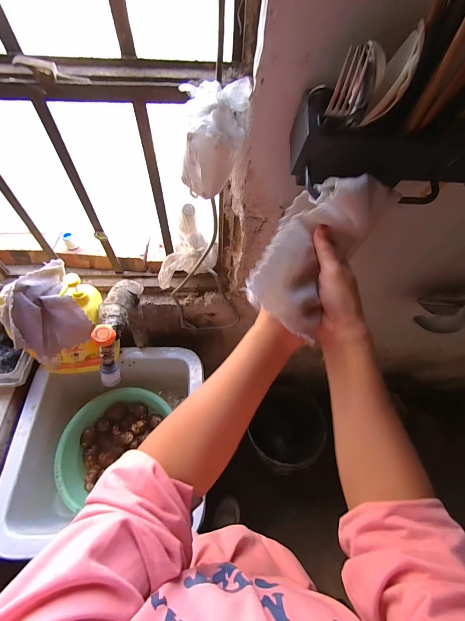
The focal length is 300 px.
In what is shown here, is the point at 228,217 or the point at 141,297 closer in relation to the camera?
the point at 228,217

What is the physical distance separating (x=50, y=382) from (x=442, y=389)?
164.5cm

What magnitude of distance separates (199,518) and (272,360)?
0.513 m

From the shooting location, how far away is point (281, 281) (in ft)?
1.043

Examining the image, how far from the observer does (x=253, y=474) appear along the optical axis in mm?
1413

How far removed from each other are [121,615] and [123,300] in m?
0.541

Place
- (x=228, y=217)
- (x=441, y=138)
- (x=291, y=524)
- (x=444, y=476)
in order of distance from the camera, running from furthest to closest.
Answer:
1. (x=444, y=476)
2. (x=291, y=524)
3. (x=228, y=217)
4. (x=441, y=138)

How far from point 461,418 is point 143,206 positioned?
166.5 cm

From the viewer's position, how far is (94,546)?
0.208 meters

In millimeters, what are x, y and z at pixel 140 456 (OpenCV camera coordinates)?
(-92, 146, 295)

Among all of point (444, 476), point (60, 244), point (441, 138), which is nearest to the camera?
point (441, 138)

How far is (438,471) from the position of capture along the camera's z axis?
149.1 centimetres

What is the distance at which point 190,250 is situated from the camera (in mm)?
659

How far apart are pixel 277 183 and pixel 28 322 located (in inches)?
21.17

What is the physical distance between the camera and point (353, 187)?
0.311m

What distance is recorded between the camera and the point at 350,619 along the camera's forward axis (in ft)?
0.767

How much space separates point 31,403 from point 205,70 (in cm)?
82.1

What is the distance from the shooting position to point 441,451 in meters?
1.476

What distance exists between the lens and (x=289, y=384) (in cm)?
129.7

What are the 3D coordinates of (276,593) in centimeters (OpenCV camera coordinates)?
(3.8, 24.7, 25.9)

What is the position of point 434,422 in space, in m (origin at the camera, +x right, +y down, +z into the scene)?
(1.016, 0.561, 1.487)

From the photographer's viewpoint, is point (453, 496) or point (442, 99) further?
point (453, 496)

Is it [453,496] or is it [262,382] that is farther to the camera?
[453,496]
